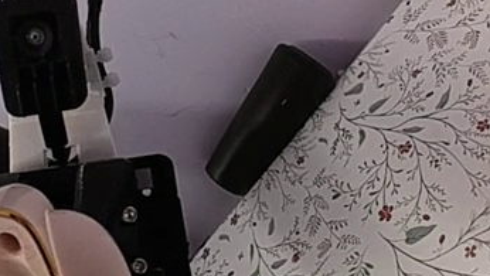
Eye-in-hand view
[request] How long is the black cylinder seen at <292, 87> at its longest point?
A. 21.1 cm
B. 10.1 cm
[reply] A
[request] What distance is the black cylinder seen at <292, 87> from the camera at?
A. 116.6 cm
B. 63.3 cm
[reply] B
[request] Looking at the picture, what's the actual width of the black cylinder seen at <292, 87>?
A. 8.1 cm
B. 2.8 cm
C. 5.7 cm
D. 4.0 cm
[reply] A
